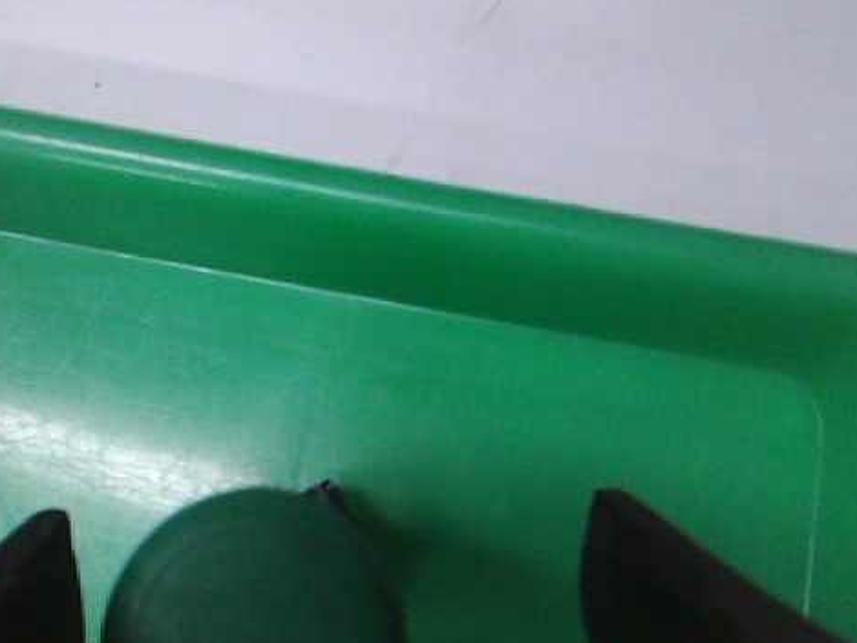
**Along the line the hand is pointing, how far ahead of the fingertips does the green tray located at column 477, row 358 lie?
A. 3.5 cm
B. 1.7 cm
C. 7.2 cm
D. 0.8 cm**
C.

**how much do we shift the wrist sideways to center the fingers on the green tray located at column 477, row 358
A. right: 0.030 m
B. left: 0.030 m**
A.

